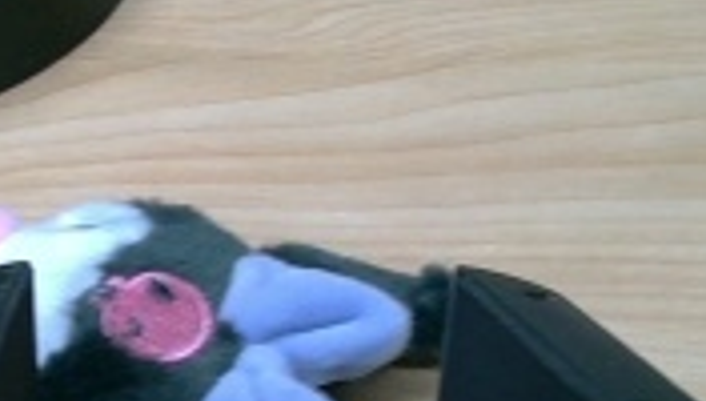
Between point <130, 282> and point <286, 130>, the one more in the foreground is point <130, 282>.
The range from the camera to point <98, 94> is 25.1 cm.
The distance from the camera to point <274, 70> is 25.2 cm.
